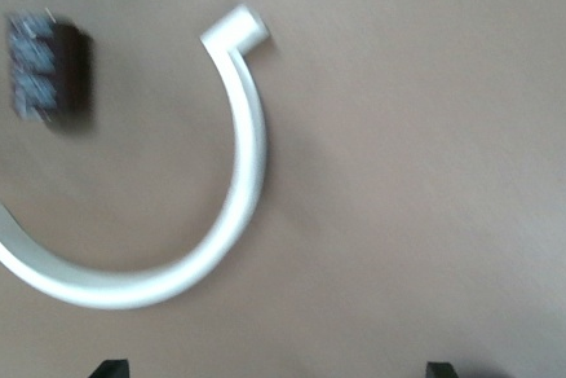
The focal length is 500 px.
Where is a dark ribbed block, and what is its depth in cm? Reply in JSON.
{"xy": [47, 65], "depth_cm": 23.0}
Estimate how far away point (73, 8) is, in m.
0.251
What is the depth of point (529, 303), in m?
0.255
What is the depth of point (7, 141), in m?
0.268
